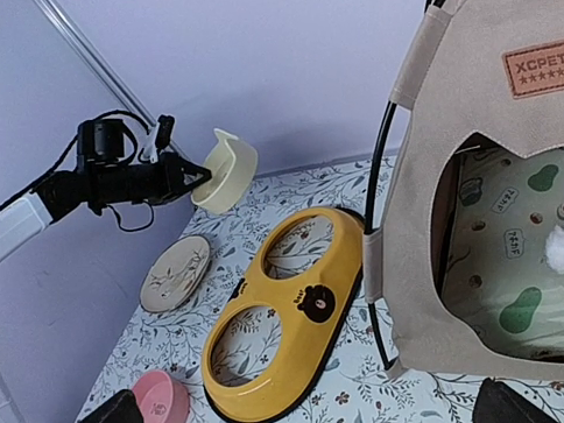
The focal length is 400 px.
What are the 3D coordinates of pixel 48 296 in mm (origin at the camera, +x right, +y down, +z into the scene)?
(-508, 182, 747)

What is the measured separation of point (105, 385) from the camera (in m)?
0.706

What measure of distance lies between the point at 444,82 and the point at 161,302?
69.1 centimetres

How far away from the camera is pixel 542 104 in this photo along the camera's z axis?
0.682 ft

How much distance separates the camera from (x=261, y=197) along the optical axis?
2.760ft

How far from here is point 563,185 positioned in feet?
1.358

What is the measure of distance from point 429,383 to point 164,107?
80.2cm

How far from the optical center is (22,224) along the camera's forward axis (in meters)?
0.459

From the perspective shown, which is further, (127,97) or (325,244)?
(127,97)

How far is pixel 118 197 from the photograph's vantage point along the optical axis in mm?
553

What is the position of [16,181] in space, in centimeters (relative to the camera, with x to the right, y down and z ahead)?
(-56.3, -6.3, 71.4)

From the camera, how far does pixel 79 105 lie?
2.728 ft

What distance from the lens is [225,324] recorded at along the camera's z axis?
61.0 cm

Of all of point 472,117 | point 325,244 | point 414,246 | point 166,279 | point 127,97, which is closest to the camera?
point 472,117

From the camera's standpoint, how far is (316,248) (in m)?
0.634

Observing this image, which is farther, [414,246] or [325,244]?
[325,244]

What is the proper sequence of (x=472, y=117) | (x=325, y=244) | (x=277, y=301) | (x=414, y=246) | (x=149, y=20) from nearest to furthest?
(x=472, y=117), (x=414, y=246), (x=277, y=301), (x=325, y=244), (x=149, y=20)

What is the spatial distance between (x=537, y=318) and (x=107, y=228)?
860mm

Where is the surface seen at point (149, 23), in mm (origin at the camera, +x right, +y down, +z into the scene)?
(-272, -378, 716)

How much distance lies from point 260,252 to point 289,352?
20.6 cm

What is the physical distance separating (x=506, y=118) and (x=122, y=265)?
872 millimetres

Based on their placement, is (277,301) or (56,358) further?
(56,358)

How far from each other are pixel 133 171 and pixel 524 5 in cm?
53.3
